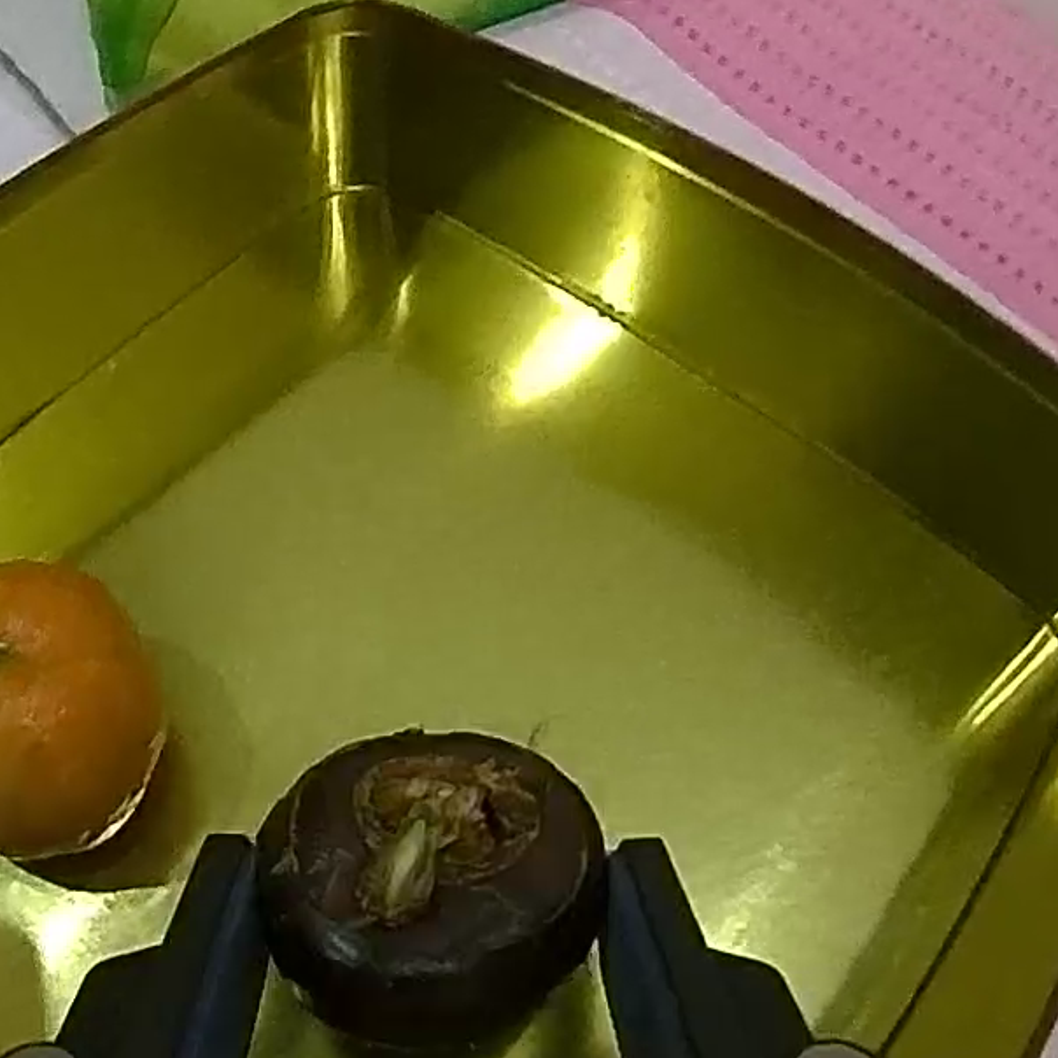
In reality, the dark brown fruit at pixel (433, 871) is 35 mm wide.
Of the gold tin tray and the dark brown fruit at pixel (433, 871), the more remote from the camera is the gold tin tray.
